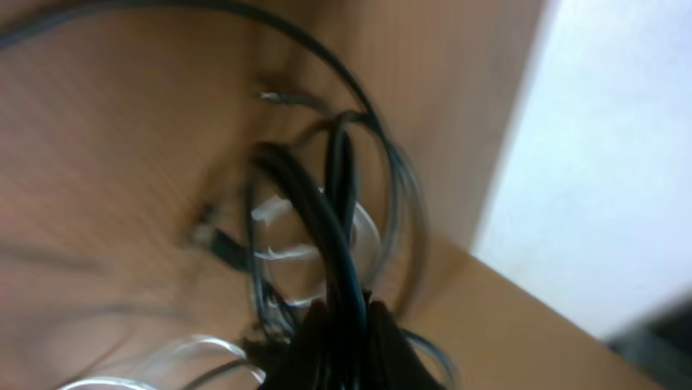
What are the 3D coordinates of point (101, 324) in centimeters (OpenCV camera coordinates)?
(-14.3, 7.4, 20.1)

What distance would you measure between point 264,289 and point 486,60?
0.33 m

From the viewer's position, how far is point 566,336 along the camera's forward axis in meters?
0.85

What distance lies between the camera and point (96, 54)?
133mm

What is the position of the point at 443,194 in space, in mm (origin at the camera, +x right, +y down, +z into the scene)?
(139, -2, 513)

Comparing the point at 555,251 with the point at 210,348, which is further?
the point at 555,251

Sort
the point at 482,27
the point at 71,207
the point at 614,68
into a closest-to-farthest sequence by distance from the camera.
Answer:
the point at 71,207, the point at 482,27, the point at 614,68

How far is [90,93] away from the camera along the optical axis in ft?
0.45

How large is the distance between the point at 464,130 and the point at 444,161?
0.04m

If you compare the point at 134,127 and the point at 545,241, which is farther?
the point at 545,241

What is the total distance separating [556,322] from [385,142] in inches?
32.34

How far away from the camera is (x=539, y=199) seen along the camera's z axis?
0.70 metres

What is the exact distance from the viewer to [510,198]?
0.75 meters

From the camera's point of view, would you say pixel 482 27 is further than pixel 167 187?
Yes

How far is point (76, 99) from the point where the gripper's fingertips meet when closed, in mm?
134

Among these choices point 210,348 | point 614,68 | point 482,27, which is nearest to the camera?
point 210,348

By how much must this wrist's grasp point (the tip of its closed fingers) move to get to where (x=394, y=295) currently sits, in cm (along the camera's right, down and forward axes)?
(8.1, 14.3, 52.7)

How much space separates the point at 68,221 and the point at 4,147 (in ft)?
0.14

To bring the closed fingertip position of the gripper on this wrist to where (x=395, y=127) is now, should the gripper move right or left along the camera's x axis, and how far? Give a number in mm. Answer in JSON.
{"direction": "right", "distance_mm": 42}

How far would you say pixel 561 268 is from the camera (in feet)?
2.56

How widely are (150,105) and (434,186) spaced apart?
1.220 feet

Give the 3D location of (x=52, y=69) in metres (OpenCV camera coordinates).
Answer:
(-0.107, -0.045, 0.126)

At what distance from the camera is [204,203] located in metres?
0.21

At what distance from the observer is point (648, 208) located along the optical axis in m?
0.54

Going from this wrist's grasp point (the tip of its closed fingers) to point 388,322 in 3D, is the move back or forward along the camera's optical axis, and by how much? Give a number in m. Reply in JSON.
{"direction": "back", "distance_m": 0.017}

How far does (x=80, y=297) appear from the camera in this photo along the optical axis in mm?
183

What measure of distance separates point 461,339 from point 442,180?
22.86 inches
